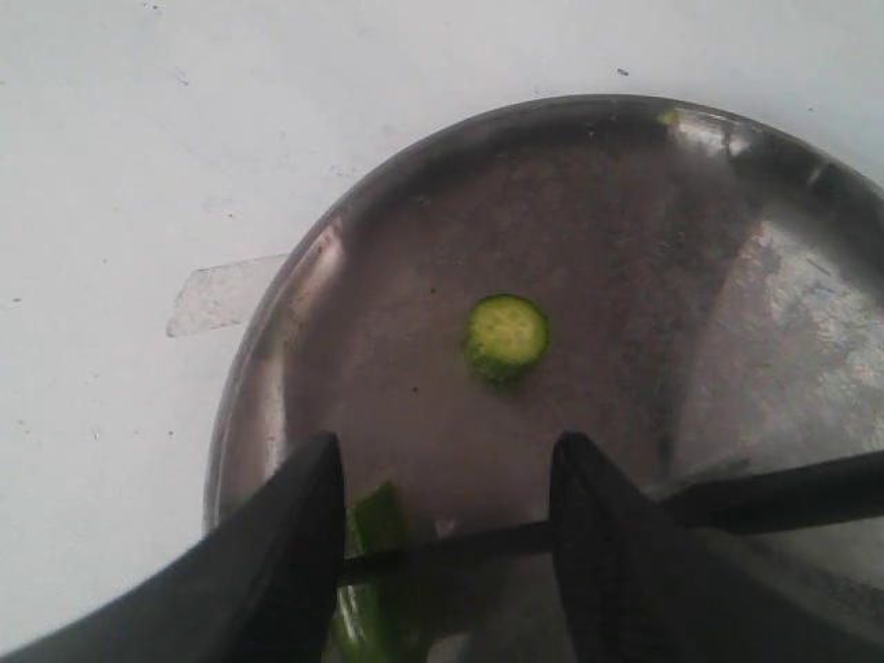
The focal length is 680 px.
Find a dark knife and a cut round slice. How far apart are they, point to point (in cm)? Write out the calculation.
Dark knife: at (484, 549), depth ≈ 18.7 cm
Cut round slice: at (506, 334), depth ≈ 19.8 cm
Offset across the image ≈ 5.9 cm
Depth offset = 19.8 - 18.7 = 1.1 cm
Total distance = sqrt(offset across the image^2 + depth offset^2) = sqrt(5.9^2 + 1.1^2) = 6.0 cm
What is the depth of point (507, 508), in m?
0.19
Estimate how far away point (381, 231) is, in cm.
21.6
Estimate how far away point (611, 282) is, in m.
0.23
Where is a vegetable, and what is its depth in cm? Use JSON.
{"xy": [370, 616], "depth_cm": 17.6}
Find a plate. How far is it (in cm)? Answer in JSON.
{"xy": [718, 319], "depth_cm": 22.6}
